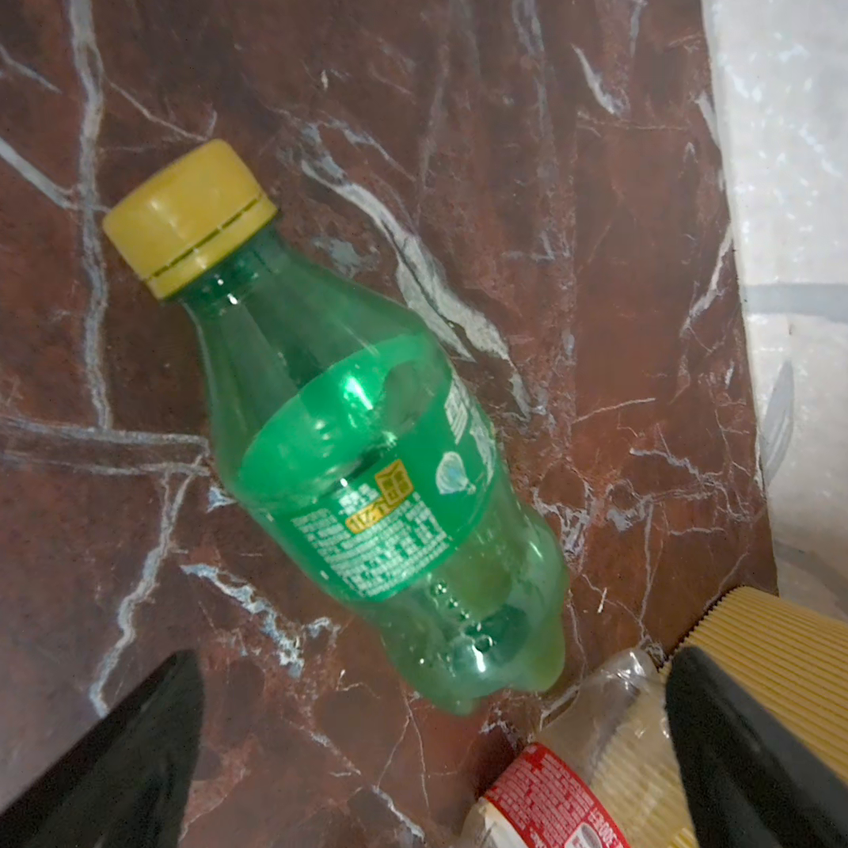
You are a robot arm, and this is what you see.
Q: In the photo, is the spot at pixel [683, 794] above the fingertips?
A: no
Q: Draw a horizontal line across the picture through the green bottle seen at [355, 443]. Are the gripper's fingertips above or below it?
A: below
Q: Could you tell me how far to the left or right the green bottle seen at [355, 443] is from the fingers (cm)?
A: left: 1.6cm
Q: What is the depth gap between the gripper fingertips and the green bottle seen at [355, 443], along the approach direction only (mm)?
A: 35mm
